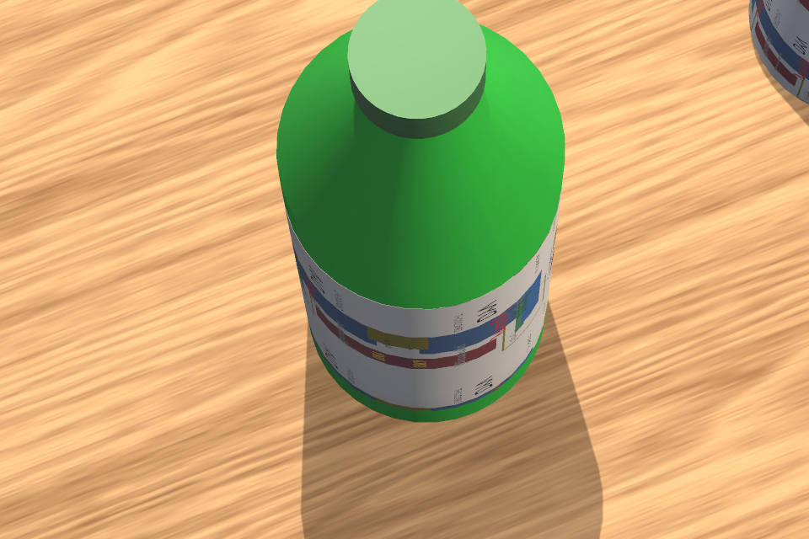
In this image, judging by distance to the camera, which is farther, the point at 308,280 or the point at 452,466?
the point at 452,466

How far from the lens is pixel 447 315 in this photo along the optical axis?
641mm

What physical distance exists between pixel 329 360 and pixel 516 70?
0.150 meters

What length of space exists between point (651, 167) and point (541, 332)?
0.063 metres

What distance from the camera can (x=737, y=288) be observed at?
29.94 inches

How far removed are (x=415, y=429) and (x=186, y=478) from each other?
0.219 ft

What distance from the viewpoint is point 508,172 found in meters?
0.601

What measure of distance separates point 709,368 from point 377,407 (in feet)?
0.317

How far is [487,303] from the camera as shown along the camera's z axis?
64.4 cm

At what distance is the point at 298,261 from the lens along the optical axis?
2.191 ft

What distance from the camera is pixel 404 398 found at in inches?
28.55

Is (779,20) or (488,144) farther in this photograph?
(779,20)

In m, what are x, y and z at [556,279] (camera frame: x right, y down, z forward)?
(0.044, 0.003, 0.762)

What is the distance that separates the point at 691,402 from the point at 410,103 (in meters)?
0.219

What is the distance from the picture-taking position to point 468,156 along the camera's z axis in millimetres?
589

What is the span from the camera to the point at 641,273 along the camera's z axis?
76.2cm

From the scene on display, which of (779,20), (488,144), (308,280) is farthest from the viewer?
(779,20)

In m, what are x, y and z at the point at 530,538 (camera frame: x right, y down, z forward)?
(0.036, 0.076, 0.741)

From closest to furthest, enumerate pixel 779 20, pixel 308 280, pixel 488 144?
pixel 488 144, pixel 308 280, pixel 779 20

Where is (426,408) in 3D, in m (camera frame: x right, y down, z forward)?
(0.006, 0.039, 0.734)

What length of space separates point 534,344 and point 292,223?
0.127 metres

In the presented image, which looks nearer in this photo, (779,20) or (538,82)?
(538,82)

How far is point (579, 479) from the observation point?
29.35 inches
